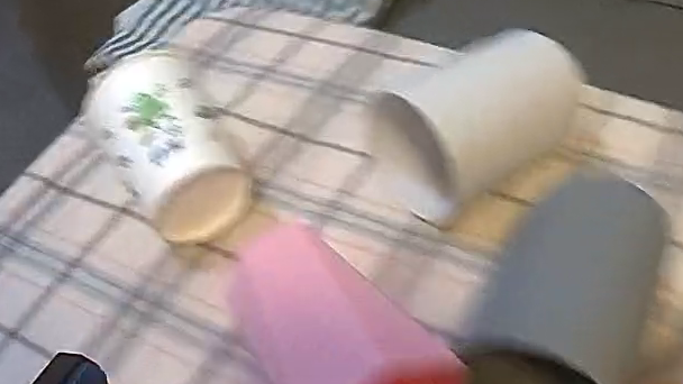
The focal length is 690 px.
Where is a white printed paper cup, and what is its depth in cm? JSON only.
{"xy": [170, 151], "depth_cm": 31.2}
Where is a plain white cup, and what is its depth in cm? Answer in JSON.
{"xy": [488, 117], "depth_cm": 32.4}
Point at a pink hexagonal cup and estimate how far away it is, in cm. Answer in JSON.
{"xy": [347, 353], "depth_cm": 22.7}
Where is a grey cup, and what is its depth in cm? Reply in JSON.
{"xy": [572, 296], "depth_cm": 24.0}
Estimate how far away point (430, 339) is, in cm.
24.2
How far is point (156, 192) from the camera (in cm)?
30.8
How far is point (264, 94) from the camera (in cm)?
42.8
